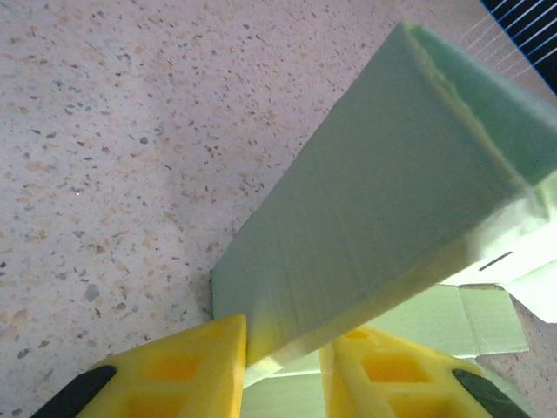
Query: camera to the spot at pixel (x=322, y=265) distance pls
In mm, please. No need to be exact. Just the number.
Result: 71
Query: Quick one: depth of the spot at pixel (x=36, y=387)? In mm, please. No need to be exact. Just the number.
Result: 91
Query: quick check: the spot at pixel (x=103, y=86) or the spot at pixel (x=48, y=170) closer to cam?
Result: spot at pixel (x=48, y=170)
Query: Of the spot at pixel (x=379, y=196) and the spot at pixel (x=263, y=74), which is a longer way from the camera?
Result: spot at pixel (x=263, y=74)
